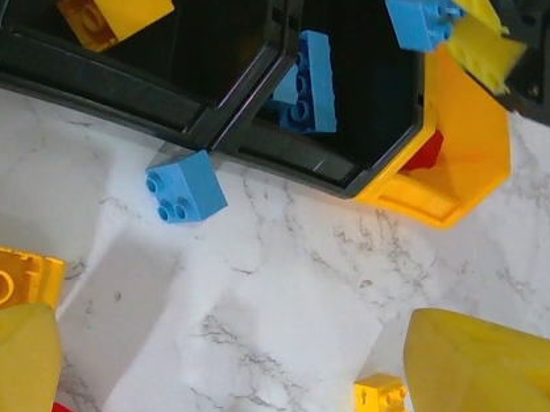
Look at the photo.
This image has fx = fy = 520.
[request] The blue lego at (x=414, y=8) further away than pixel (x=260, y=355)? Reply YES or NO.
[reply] NO.
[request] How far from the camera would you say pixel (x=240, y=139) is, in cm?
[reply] Roughly 26.3 centimeters.
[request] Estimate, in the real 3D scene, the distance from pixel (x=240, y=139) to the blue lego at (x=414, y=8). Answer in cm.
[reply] Roughly 10.5 centimeters.
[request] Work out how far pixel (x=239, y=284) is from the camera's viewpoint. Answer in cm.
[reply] Roughly 30.9 centimeters.
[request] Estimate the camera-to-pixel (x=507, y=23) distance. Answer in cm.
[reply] Roughly 20.8 centimeters.
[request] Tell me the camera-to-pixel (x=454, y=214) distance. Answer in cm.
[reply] Roughly 40.8 centimeters.
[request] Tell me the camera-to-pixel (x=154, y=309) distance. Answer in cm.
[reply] Roughly 26.8 centimeters.
